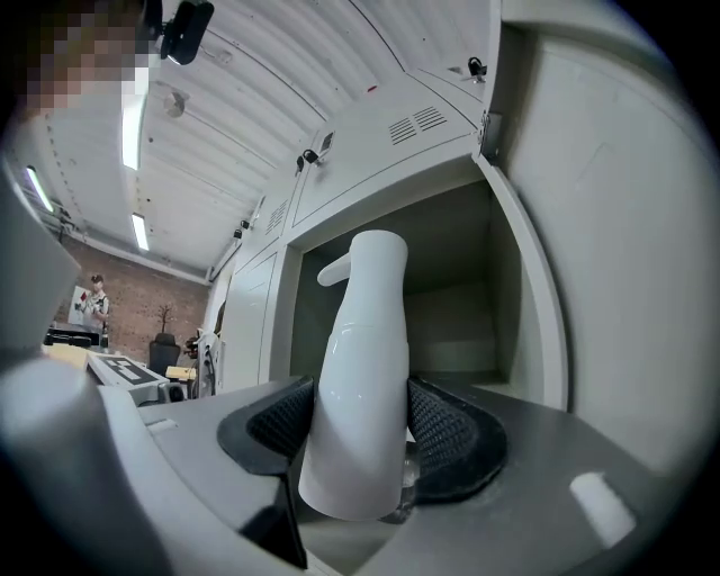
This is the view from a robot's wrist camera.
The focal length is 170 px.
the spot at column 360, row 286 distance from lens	11.2 cm
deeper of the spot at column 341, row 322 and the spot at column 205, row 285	the spot at column 205, row 285
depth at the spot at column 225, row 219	205.6 cm
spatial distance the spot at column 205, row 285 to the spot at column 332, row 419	536.0 cm
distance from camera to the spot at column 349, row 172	19.1 cm
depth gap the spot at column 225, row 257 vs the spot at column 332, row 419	273.0 cm
